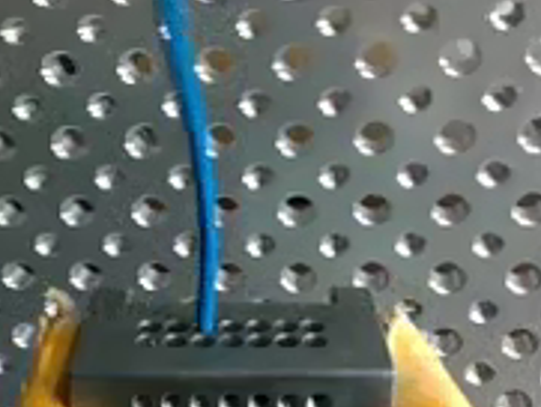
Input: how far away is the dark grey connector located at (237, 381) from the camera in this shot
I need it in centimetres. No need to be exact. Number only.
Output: 11
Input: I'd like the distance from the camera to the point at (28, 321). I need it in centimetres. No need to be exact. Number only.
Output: 26
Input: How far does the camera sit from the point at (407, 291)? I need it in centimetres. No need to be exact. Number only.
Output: 25
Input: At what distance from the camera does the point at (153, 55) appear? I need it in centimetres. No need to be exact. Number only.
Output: 23
